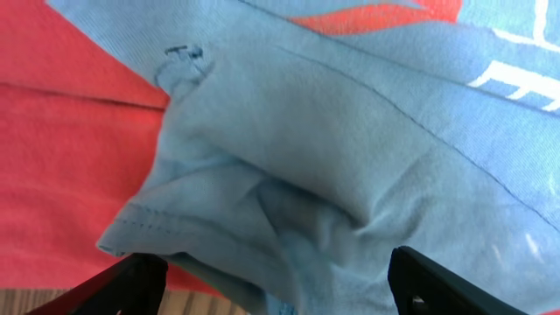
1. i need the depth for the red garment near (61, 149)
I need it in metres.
0.104 metres
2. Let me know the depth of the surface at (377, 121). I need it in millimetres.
98 millimetres
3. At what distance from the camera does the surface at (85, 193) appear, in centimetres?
10.8 centimetres
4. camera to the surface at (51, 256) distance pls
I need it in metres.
0.112 metres
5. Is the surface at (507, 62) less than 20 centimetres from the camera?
Yes
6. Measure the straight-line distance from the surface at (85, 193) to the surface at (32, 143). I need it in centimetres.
2.6 centimetres
